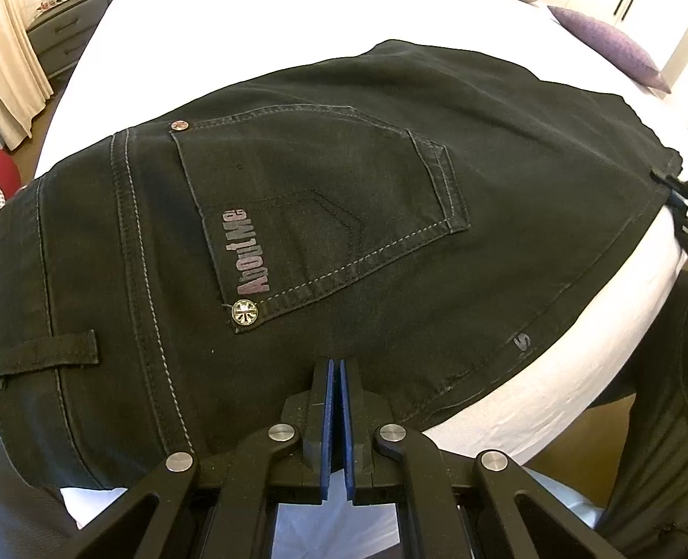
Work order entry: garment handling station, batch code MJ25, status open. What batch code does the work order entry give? The batch code given is MJ25.
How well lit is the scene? Brightly lit
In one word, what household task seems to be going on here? Folding
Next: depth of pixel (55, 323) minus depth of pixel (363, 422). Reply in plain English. The front-to-back separation from pixel (363, 422) back to pixel (55, 323) is 3.0 centimeters.
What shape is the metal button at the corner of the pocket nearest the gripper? The button is round.
